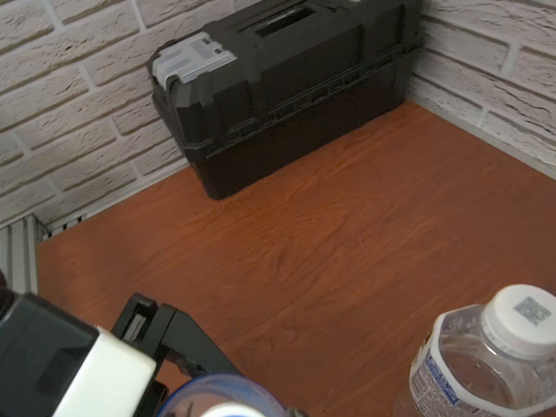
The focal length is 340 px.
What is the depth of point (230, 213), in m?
0.539
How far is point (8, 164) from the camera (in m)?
0.571
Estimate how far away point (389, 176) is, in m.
0.520
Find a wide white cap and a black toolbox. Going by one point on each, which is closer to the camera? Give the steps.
Wide white cap: at (527, 323), depth ≈ 15.7 cm
Black toolbox: at (288, 72), depth ≈ 46.8 cm
Depths: 15.7 < 46.8
Closer: wide white cap
